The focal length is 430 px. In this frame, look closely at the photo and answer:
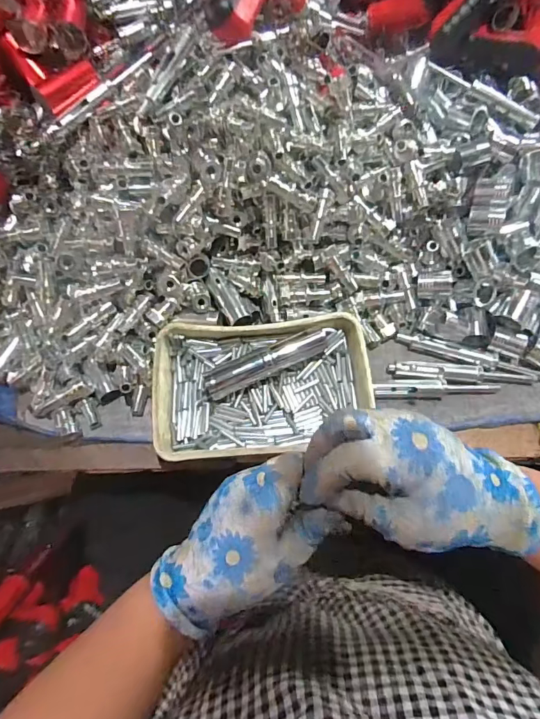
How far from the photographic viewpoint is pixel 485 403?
44.1 cm

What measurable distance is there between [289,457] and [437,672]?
0.516 feet

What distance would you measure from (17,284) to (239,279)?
23.3 centimetres

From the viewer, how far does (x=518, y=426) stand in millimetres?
439

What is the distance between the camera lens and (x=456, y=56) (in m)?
0.541

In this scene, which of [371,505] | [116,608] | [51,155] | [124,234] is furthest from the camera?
[51,155]

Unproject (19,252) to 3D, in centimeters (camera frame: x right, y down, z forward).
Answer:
(-26.3, -11.2, 45.2)

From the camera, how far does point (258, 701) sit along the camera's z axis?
25.7 centimetres

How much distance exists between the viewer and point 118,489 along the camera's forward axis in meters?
0.601

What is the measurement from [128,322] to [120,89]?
0.242 meters

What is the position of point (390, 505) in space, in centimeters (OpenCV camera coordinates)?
(7.3, 8.8, 26.0)

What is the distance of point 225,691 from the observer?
0.276 m

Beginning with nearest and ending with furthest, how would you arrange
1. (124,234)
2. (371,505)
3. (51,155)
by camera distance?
(371,505) → (124,234) → (51,155)

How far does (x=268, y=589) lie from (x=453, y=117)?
1.733ft

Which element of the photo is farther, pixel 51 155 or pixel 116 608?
pixel 51 155

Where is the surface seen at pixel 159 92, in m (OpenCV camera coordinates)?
(-0.106, -0.258, 0.417)

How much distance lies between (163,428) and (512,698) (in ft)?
1.020

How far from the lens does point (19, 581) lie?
60.3cm

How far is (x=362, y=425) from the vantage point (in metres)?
0.266

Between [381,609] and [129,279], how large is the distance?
37.2 cm

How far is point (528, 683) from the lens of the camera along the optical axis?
0.877 ft

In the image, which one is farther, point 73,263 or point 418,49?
point 418,49

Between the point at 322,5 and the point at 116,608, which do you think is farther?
the point at 322,5
